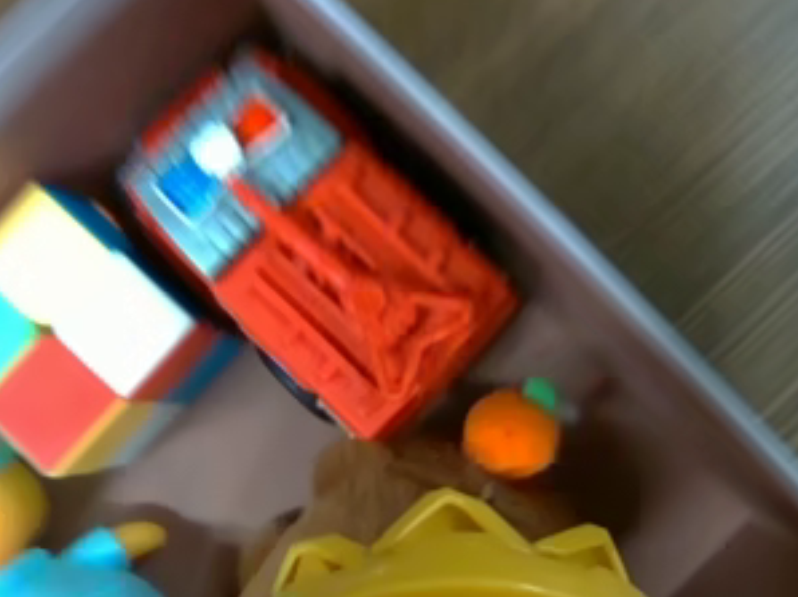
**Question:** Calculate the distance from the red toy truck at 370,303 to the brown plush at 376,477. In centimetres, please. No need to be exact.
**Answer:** Just about 4 centimetres.

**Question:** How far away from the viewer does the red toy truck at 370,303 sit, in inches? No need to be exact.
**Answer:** 7 inches, roughly.

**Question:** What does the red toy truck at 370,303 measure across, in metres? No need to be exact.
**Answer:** It measures about 0.05 metres.

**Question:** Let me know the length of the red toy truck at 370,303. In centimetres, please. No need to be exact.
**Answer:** That's around 9 centimetres.

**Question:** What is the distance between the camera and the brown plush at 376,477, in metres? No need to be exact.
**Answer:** About 0.20 metres.

